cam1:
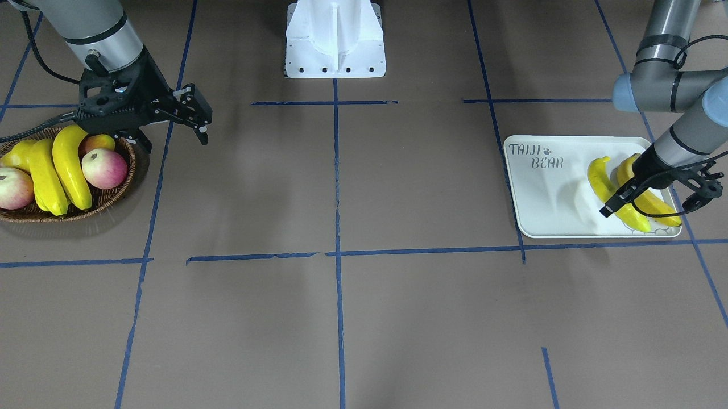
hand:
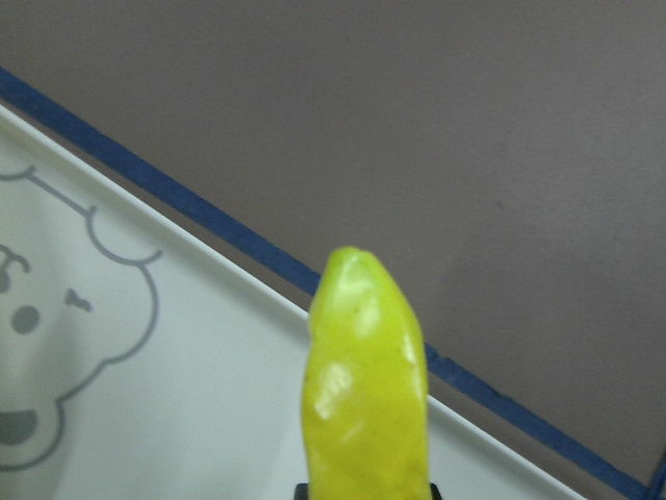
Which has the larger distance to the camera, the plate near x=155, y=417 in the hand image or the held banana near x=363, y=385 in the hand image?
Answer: the plate
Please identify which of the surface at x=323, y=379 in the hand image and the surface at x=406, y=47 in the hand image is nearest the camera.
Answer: the surface at x=323, y=379 in the hand image
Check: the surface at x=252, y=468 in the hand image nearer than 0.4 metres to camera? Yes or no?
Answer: yes
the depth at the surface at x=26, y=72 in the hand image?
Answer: 0.186 metres
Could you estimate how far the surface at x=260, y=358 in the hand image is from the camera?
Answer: 0.198 metres
